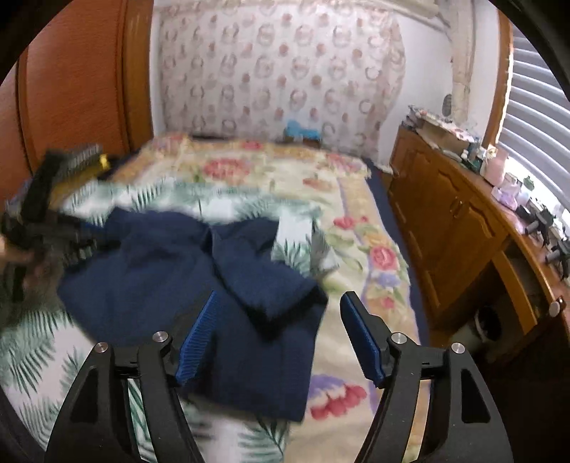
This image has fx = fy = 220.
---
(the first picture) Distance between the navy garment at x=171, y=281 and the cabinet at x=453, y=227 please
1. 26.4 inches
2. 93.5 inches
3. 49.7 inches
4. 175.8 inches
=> 3
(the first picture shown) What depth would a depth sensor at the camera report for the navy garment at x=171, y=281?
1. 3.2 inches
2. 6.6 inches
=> 2
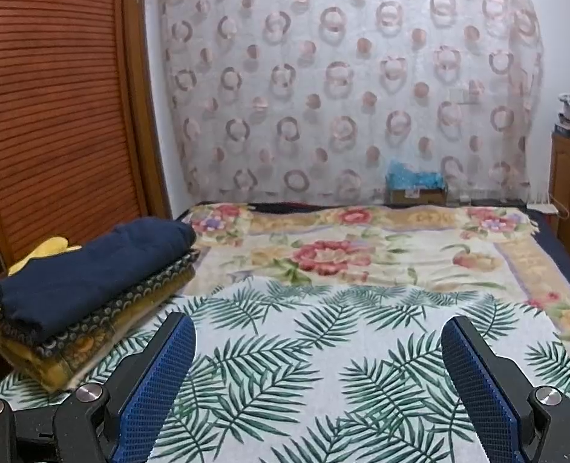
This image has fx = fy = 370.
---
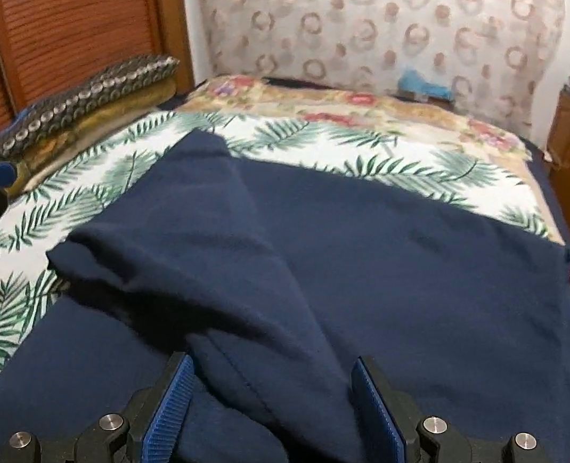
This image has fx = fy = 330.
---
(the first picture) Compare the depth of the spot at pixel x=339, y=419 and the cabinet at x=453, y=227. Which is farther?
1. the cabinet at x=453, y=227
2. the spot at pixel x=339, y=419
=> 1
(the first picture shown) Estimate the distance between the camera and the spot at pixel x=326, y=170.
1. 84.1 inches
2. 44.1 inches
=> 2
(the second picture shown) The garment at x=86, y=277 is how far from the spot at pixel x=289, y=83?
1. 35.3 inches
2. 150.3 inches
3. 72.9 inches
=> 3
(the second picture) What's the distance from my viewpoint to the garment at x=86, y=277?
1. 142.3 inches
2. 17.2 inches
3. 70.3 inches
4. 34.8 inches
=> 2
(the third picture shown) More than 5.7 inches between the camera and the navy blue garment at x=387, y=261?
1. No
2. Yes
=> 2
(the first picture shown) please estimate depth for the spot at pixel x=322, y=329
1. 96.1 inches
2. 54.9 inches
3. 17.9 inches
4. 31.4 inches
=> 3
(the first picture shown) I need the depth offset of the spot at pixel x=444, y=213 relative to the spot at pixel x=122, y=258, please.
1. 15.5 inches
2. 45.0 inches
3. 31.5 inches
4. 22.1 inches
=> 3
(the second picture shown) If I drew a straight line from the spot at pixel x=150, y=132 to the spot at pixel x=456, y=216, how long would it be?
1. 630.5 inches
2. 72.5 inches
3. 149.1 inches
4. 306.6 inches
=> 2
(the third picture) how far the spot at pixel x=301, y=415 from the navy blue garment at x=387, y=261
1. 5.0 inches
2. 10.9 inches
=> 1
